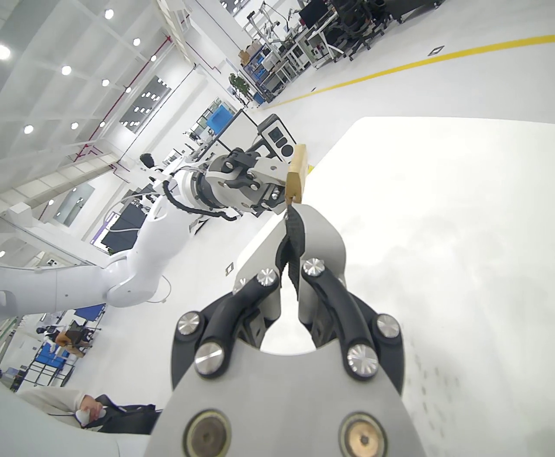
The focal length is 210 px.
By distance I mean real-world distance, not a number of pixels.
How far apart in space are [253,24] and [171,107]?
3.20 metres

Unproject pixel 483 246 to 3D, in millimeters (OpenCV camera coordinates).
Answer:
(240, 32, 228)

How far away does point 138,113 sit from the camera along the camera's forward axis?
5.74 m

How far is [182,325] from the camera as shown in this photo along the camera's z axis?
0.07 metres

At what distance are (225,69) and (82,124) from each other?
411.7 centimetres

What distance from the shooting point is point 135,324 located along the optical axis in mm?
3290

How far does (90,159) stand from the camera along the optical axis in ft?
17.52

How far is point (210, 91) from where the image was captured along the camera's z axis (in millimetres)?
6047

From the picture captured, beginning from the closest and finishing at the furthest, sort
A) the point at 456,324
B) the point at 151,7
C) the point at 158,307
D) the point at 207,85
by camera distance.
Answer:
the point at 456,324
the point at 158,307
the point at 151,7
the point at 207,85

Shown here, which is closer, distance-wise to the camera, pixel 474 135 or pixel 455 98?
pixel 474 135

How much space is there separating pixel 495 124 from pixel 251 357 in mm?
465

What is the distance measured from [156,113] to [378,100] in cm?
616.3

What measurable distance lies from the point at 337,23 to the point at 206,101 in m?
4.03

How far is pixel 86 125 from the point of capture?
4951 millimetres

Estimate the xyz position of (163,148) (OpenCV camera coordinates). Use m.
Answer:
(-3.514, -2.149, 6.079)

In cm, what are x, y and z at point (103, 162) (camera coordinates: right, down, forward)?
(-504.7, -163.9, 554.9)

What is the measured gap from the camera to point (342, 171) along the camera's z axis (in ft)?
1.74

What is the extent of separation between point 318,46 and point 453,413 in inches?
264.32

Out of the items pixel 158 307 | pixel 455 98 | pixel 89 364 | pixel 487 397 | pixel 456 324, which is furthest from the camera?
pixel 89 364

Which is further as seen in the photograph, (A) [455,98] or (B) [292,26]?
(B) [292,26]

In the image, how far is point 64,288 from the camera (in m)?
0.39

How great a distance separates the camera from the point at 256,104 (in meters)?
6.43
